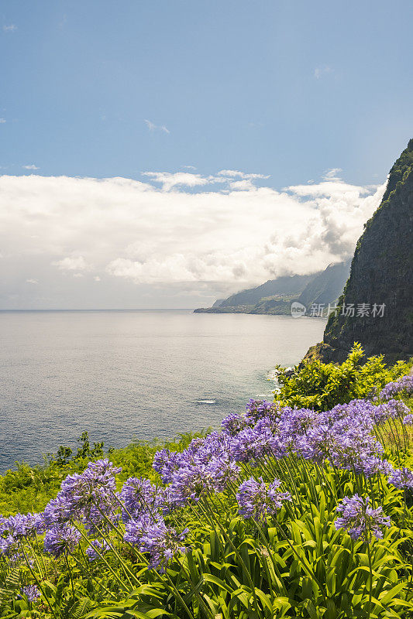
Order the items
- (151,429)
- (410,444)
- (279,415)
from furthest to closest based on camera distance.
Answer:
(151,429) > (410,444) > (279,415)

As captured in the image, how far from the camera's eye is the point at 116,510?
14.2 ft

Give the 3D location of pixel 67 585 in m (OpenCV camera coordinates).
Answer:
(-2.19, 4.33, 5.43)

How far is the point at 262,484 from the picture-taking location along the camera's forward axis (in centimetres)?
394

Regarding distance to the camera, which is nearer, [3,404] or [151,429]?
[151,429]

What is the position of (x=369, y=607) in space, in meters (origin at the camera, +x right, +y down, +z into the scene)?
(1.69, 3.09, 3.59)

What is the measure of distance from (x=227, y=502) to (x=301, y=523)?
2288mm

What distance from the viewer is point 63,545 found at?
4.49 m

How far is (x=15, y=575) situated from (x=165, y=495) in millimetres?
2501

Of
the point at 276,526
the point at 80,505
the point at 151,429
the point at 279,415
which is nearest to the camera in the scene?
the point at 80,505

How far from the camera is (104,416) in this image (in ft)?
179

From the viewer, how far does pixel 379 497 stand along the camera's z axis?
18.4 feet

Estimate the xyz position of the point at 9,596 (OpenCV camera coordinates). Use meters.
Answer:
(-2.82, 4.11, 4.95)

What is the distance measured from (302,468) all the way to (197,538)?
222cm

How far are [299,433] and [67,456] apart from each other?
53.9ft

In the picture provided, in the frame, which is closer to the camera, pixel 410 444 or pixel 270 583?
pixel 270 583

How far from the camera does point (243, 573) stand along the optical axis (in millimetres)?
4078

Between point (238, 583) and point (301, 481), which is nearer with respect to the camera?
point (238, 583)

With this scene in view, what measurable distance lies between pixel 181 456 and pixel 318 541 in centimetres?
200

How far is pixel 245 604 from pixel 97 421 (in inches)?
2105

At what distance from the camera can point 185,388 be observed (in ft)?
244

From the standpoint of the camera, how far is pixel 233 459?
4.54 metres

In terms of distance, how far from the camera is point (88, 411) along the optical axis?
58031mm
